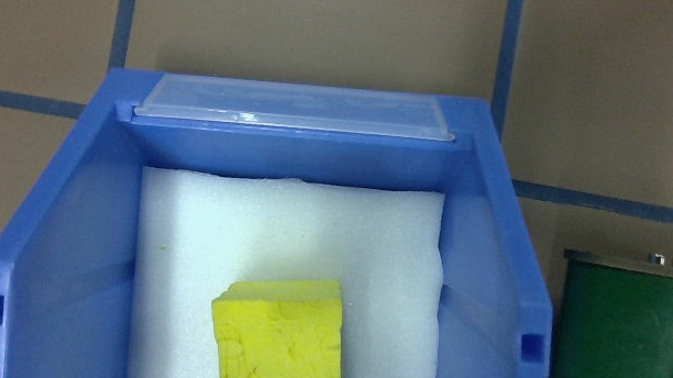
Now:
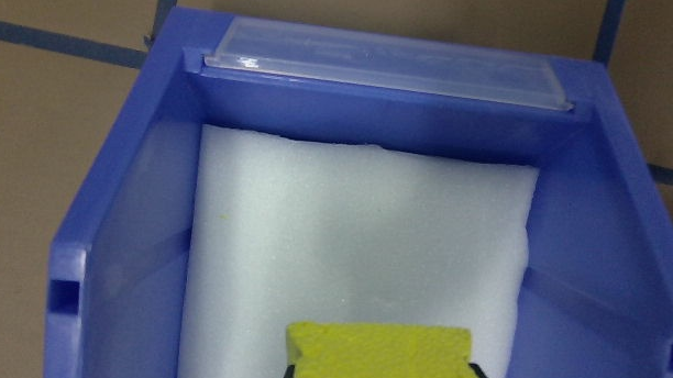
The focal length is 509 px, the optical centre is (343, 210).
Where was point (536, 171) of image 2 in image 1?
[442, 197]
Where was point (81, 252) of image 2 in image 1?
[7, 270]
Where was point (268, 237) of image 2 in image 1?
[204, 265]
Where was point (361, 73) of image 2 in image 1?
[270, 116]
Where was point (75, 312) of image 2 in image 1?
out of view
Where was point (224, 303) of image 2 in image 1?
[165, 328]
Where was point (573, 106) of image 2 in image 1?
[455, 136]
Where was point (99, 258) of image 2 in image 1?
[26, 277]
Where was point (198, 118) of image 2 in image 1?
[137, 160]
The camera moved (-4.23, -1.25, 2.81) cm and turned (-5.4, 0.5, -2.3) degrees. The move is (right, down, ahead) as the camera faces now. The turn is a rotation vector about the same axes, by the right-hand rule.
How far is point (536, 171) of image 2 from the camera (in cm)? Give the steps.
Same point in image 1: (442, 197)
Lens distortion: small
Corrected for the turn = (442, 197) rotated by (5.4, -0.5, 2.3) degrees = (439, 153)
Shift in x = 439 - 536 = -97 px
Pixels from centre = 439 - 343 = 96 px
Depth = (focal length * move right - pixels from centre * move ahead) / shift = (509 * (-4.23) - 96 * 2.81) / (-97) = (-2153.07 - 269.76) / (-97) = -2422.83 / (-97) = 25.0 cm
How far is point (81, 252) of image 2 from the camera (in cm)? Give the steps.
Same point in image 1: (7, 270)
Lens distortion: small
Corrected for the turn = (7, 270) rotated by (5.4, -0.5, 2.3) degrees = (1, 208)
Shift in x = 1 - 81 = -80 px
Pixels from centre = 1 - 343 = -342 px
Depth = (focal length * move right - pixels from centre * move ahead) / shift = (509 * (-4.23) - (-342) * 2.81) / (-80) = (-2153.07 - (-961.02)) / (-80) = -1192.05 / (-80) = 14.9 cm
